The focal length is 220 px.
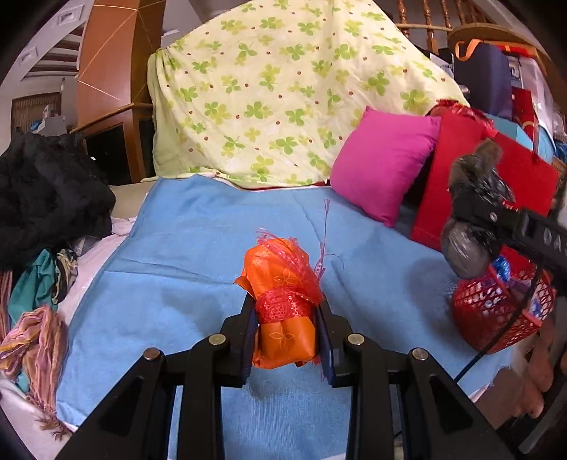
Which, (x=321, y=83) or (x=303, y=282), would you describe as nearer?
(x=303, y=282)

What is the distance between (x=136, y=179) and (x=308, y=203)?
0.841 m

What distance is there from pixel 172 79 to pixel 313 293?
122.5cm

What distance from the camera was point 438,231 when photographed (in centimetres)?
41.3

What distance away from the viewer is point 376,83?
62.4 centimetres

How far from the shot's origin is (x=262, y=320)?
0.101 metres

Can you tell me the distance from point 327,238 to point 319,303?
0.405 m

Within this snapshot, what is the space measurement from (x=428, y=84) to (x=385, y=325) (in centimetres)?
78.8

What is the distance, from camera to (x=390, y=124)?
0.548 meters

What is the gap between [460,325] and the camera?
0.249 meters

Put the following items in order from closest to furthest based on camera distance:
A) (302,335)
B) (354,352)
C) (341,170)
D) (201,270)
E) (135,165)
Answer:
(354,352) < (302,335) < (201,270) < (341,170) < (135,165)

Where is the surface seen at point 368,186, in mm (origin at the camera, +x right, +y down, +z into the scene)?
(246, -161, 572)

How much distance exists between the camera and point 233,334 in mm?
83

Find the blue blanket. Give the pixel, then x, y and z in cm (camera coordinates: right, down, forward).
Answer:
(198,255), at (-18.5, 2.7, 45.8)

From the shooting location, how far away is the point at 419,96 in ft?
1.685

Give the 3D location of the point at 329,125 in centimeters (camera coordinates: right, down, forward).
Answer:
(22.4, -55.7, 90.5)

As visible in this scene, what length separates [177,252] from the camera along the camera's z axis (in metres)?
0.467

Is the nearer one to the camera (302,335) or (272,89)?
(302,335)
